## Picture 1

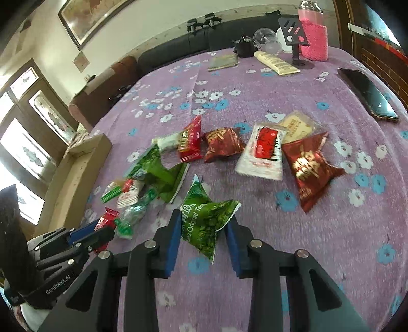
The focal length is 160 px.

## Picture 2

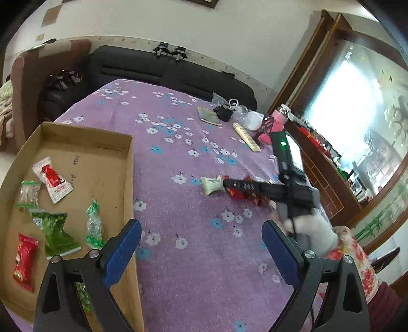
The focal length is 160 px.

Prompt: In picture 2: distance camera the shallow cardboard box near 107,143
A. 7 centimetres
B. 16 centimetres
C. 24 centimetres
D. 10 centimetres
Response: C

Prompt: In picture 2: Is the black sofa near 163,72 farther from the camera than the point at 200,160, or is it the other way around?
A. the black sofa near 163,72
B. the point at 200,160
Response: A

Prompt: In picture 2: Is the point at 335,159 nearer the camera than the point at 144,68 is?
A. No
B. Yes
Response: B

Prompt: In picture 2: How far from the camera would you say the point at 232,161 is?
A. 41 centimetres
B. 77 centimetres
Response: A

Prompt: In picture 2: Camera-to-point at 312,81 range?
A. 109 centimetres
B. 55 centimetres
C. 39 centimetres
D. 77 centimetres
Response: A

